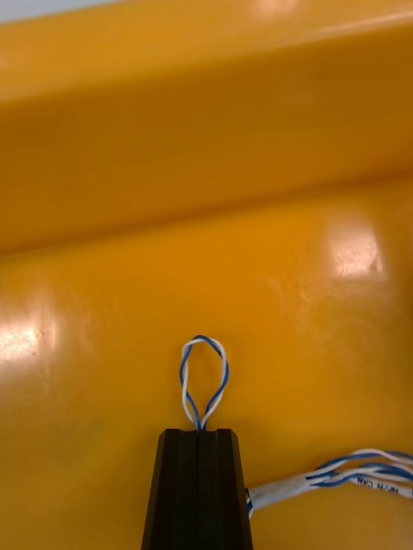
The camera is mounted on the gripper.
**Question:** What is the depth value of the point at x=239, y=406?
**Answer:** The distance from the camera to the point at x=239, y=406 is 4.4 inches.

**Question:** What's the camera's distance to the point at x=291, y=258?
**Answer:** The point at x=291, y=258 appears at a camera distance of 4.7 inches.

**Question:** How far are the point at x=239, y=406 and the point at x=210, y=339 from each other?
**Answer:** The distance of the point at x=239, y=406 from the point at x=210, y=339 is about 0.9 inches.

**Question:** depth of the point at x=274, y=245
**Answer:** The depth of the point at x=274, y=245 is 4.8 inches.

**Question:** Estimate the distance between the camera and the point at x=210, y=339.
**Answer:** The depth of the point at x=210, y=339 is 4.5 inches.

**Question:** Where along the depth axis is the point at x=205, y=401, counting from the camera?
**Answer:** From where the picture was taken, the point at x=205, y=401 is about 4.4 inches away.

